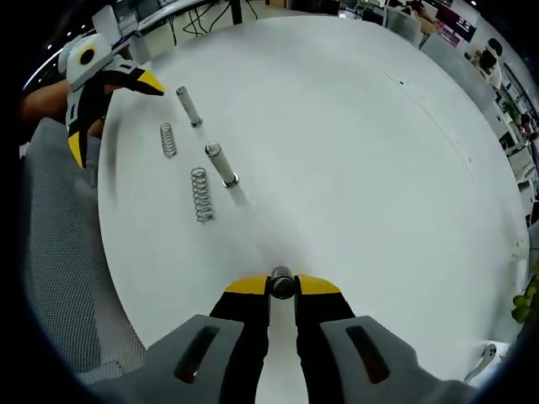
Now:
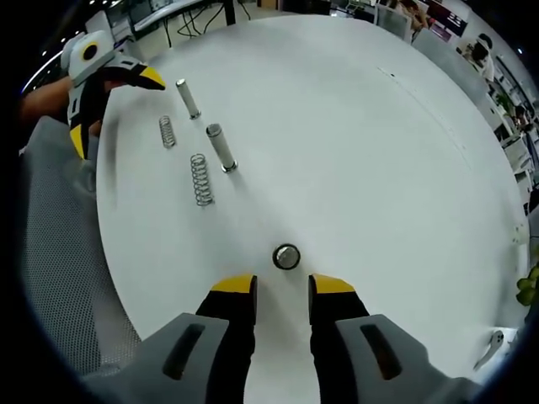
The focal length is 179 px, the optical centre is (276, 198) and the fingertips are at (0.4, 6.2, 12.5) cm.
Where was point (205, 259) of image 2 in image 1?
[206, 272]
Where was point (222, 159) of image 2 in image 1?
[223, 175]
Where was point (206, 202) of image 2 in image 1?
[206, 218]
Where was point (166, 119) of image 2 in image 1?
[167, 126]
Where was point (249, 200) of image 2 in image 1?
[250, 214]
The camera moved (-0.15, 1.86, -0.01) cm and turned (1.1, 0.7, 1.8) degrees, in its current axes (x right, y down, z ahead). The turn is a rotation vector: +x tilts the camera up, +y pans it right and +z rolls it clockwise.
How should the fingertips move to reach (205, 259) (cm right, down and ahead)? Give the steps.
Same point in image 1: (206, 272)
Lens distortion: too large to triangulate
Depth by eye ≈ 14.1 cm
Right of the camera ≈ -6.1 cm
Down from the camera ≈ 5.3 cm
From the fingertips = (right, down, depth) - fingertips = (-6.1, 5.3, 14.1) - (0.4, 6.2, 12.5) = (-6.5, -0.9, 1.6) cm
Between the fingers? no
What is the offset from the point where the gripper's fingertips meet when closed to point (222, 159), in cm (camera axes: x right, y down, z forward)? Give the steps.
Same point in image 1: (223, 175)
Lens distortion: small
Without the rotation = (223, 175) rotated by (-1.1, -0.7, -1.8) degrees = (220, 180)
Parallax in y = 180 - 159 = 21 px
Pixels from centre = 180 - 198 = -18 px
Depth = (focal length · move down - pixels from centre · move ahead) / parallax = (179 · 1.86 - (-18) · (-0.01)) / 21 = (332.94 - 0.18) / 21 = 332.76 / 21 = 15.8 cm
Right of the camera ≈ -5.0 cm
Down from the camera ≈ -3.7 cm
From the fingertips = (right, down, depth) - fingertips = (-5.0, -3.7, 15.8) - (0.4, 6.2, 12.5) = (-5.4, -9.9, 3.3) cm
Between the fingers? no
